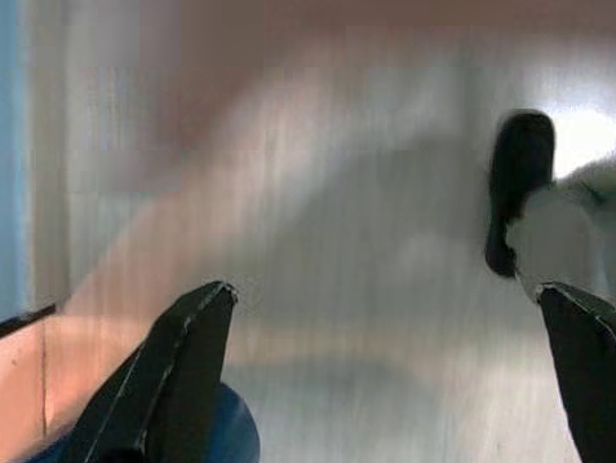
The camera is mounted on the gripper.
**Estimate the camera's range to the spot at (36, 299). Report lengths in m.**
0.678 m

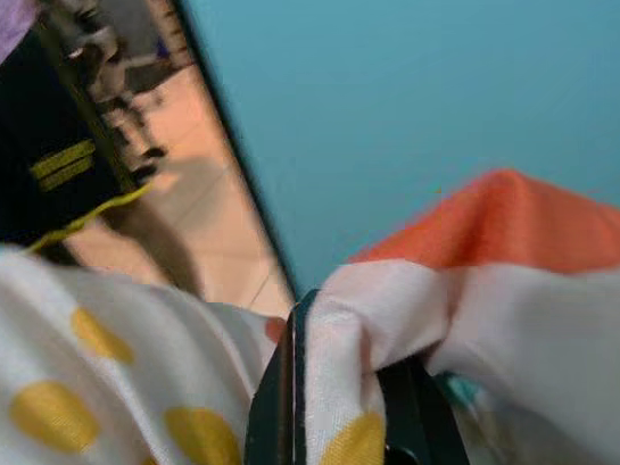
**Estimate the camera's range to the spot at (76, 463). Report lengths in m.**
0.069 m

